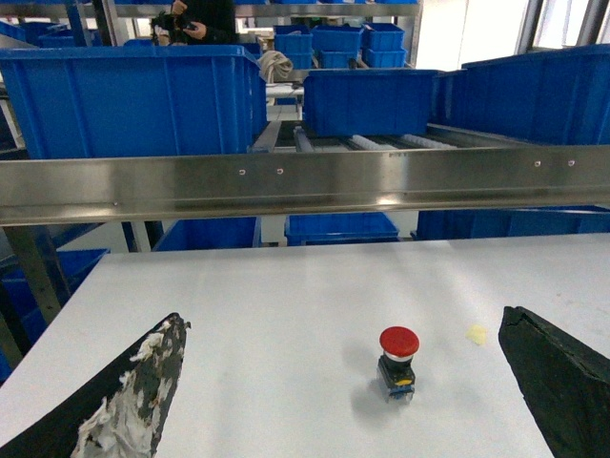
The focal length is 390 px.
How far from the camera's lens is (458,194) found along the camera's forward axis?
617 mm

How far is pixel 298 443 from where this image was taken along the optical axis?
1.170 feet

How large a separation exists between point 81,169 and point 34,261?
1.169ft

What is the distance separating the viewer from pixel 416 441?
0.357 metres

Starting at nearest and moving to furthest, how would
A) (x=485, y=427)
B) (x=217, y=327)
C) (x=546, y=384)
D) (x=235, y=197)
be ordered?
(x=546, y=384), (x=485, y=427), (x=217, y=327), (x=235, y=197)

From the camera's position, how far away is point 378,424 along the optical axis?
37.3 cm

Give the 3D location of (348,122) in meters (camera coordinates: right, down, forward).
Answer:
(0.089, -0.307, 1.025)

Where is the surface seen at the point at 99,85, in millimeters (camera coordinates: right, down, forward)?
(-295, -210, 525)

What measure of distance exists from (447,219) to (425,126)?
26.1 cm

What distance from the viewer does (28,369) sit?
0.438 meters

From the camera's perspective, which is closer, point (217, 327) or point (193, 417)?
point (193, 417)

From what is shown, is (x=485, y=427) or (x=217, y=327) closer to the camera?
(x=485, y=427)

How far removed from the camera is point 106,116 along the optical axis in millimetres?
543

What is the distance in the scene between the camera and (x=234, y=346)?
1.528ft

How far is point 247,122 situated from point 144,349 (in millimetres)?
620

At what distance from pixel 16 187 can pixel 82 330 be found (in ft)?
0.818

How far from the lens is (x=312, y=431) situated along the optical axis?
1.204ft

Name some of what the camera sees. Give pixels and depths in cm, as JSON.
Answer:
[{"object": "red button", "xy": [397, 361], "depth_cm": 36.3}]
